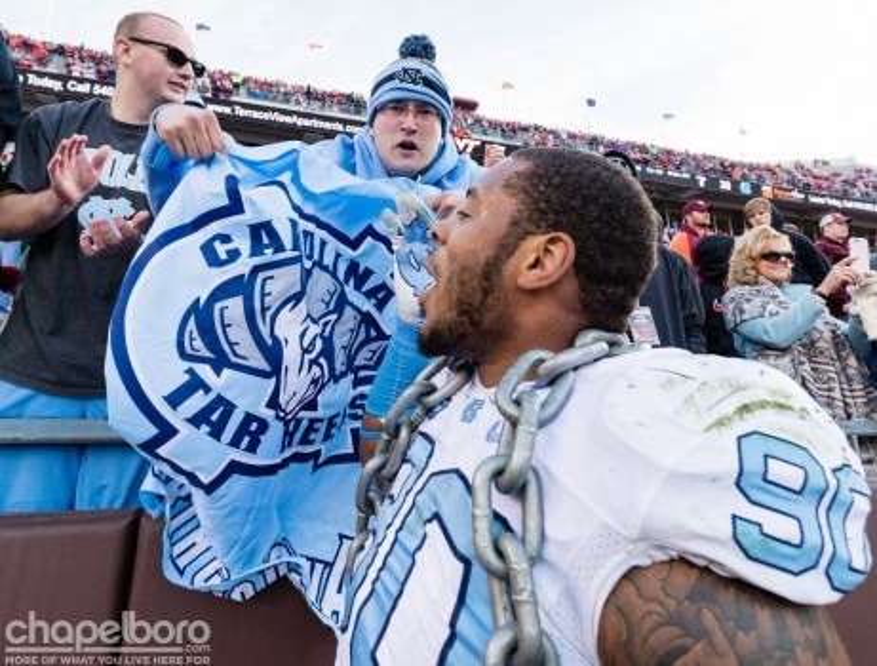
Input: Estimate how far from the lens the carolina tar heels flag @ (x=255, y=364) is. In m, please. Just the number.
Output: 1.420
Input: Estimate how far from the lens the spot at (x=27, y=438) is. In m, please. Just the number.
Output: 1.517
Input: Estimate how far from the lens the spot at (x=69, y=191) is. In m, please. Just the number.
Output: 1.613
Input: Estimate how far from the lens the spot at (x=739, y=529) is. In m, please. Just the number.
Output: 0.855
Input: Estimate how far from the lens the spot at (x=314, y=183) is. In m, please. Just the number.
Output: 1.494
